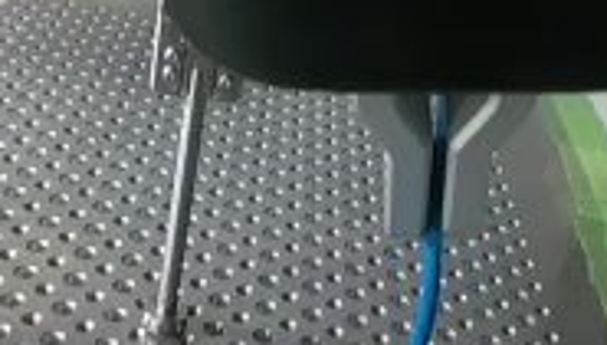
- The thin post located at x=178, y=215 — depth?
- roughly 14.9 in
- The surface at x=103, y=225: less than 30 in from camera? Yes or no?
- yes
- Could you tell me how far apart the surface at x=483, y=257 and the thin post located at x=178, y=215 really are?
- roughly 7.2 in
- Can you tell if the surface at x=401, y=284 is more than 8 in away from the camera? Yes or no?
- yes
